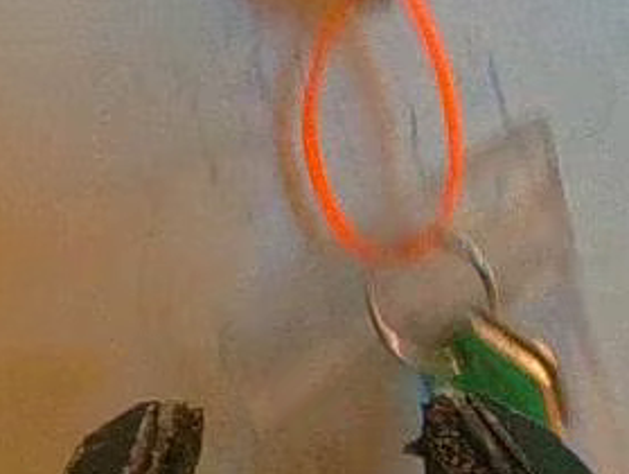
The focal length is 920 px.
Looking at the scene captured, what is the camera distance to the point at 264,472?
139 mm

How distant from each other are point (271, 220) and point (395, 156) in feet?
0.061

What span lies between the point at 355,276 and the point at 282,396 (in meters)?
0.022

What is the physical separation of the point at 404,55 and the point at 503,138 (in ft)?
0.058

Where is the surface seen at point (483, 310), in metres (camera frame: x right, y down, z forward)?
(0.024, 0.011, 0.134)

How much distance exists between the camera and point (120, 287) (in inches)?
5.07

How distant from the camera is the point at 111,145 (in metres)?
0.121

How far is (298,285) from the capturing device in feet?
0.429

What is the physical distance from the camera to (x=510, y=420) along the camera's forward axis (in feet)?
0.316

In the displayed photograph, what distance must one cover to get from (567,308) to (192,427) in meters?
0.060

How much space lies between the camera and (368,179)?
0.126m

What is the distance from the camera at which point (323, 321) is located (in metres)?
0.133

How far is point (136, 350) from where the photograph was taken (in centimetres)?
13.2

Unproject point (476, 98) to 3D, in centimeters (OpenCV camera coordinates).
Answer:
(2.1, -1.8, 12.2)

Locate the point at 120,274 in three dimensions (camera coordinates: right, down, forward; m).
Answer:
(-0.028, 0.005, 0.128)

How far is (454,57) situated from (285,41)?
0.84 inches

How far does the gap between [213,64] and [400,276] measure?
0.039m

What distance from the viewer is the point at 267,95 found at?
0.394ft
